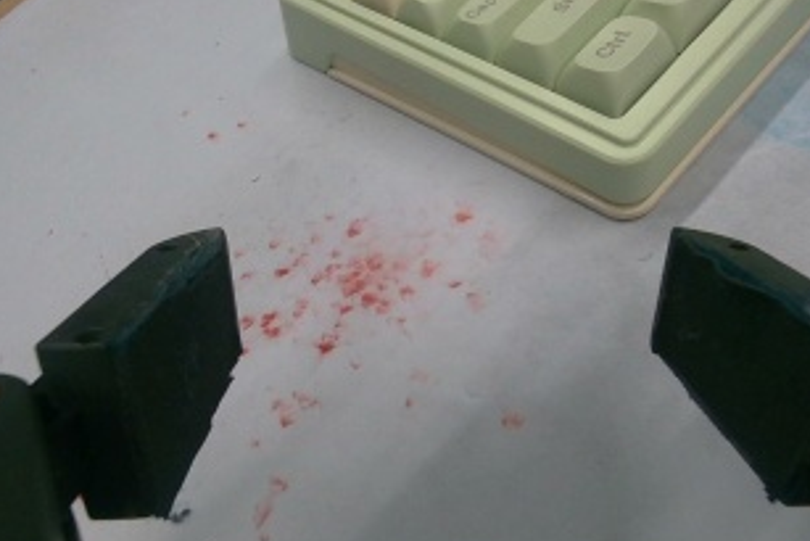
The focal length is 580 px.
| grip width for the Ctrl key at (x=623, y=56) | 0.023 m. |
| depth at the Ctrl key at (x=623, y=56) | 0.126 m. |
